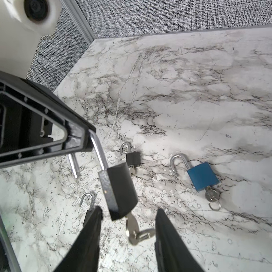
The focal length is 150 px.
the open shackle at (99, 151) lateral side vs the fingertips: left
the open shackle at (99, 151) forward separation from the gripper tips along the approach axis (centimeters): 2.0
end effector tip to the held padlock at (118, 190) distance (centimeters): 2.2
